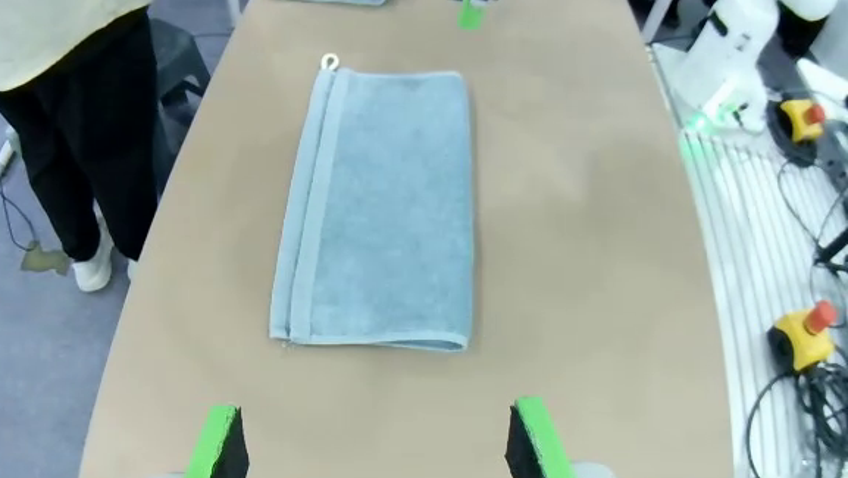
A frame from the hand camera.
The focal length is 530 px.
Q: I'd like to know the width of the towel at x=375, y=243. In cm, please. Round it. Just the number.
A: 18
